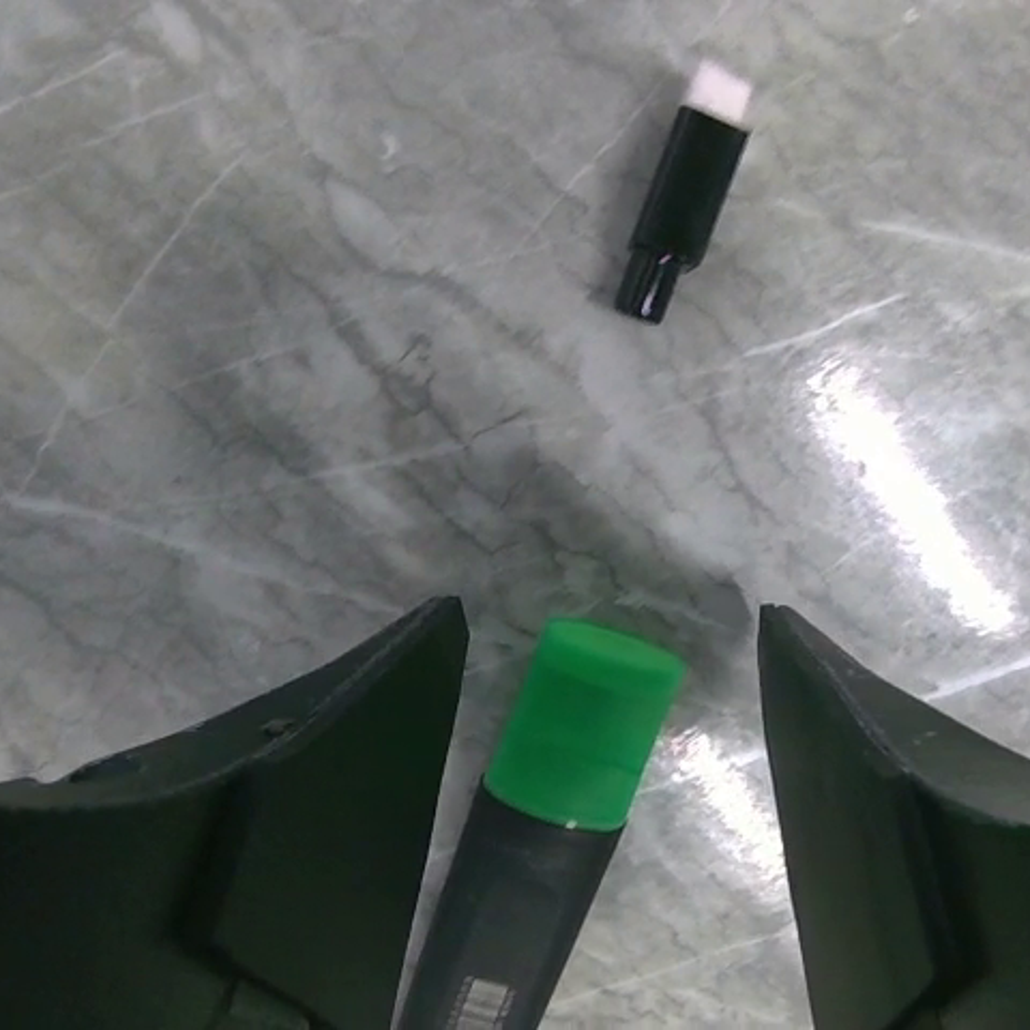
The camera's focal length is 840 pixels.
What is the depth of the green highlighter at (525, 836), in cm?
14.1
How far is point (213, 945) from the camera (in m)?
0.07
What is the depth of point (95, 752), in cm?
15.0
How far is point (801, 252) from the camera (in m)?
0.15
